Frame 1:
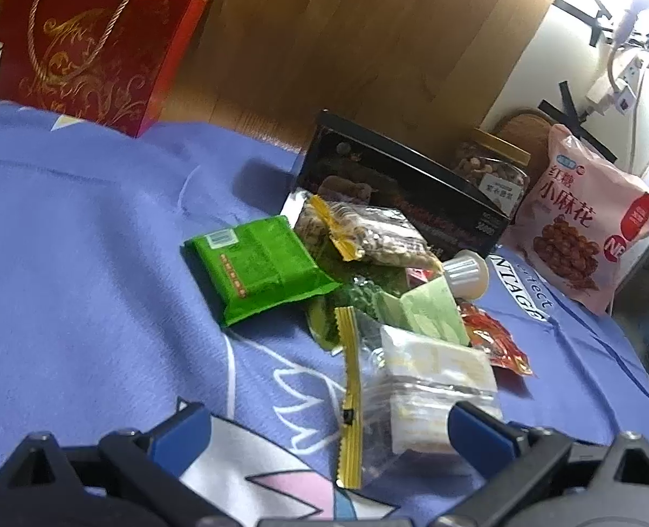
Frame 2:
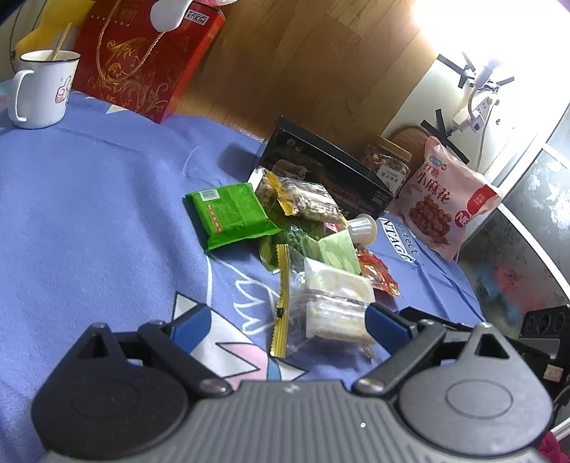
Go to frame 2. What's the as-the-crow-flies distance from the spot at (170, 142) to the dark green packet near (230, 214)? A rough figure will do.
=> 161 millimetres
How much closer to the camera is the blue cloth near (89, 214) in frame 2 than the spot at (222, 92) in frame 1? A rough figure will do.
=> 301 millimetres
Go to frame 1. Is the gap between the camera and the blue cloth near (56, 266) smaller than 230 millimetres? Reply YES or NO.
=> YES
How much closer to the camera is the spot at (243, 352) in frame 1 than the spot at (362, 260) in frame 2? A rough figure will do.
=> 132 millimetres
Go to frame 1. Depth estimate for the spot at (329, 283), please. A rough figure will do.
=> 226 millimetres
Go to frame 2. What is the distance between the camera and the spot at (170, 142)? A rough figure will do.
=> 296 millimetres
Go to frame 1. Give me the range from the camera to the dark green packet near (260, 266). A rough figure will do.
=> 221 millimetres
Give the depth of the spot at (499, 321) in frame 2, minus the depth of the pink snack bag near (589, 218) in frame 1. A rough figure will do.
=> 76 millimetres
